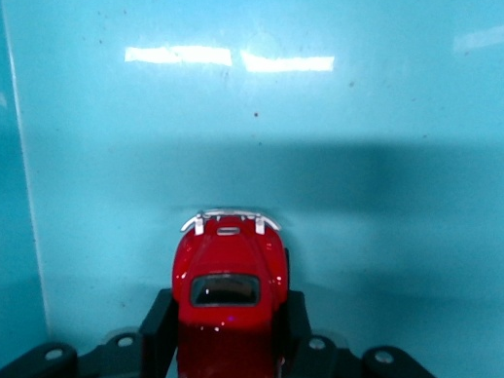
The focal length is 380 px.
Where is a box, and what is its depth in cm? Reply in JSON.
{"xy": [267, 116], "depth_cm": 15.8}
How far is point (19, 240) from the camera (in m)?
0.167
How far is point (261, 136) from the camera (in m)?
0.159
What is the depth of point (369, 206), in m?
0.161
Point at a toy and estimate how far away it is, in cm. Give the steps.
Position in the image: (230, 277)
Opposite edges: (179, 308), (278, 308)
Apparent size = 278 - 179 = 99 px
Physical size ~ 3.4 cm
Depth = focal length * physical size / apparent size = 380 * 3.4 / 99 = 13.1 cm
